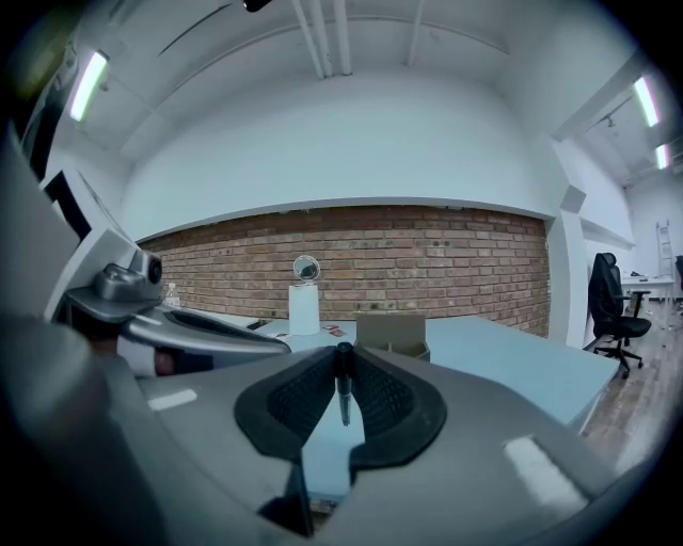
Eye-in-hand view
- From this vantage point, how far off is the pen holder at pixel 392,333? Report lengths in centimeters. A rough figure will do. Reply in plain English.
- Measured from the camera, the pen holder at pixel 392,333 is 33 cm away.
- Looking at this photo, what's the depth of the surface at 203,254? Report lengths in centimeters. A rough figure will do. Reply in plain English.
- The distance between the lens and the surface at 203,254 is 101 cm.
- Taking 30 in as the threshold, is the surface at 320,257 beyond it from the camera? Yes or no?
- yes
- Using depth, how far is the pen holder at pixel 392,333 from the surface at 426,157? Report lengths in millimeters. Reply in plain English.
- The actual distance between the pen holder at pixel 392,333 and the surface at 426,157 is close to 975 mm.
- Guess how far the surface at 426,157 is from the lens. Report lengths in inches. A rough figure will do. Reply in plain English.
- The camera sees the surface at 426,157 at a depth of 30 in.
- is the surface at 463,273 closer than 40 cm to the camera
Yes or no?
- no
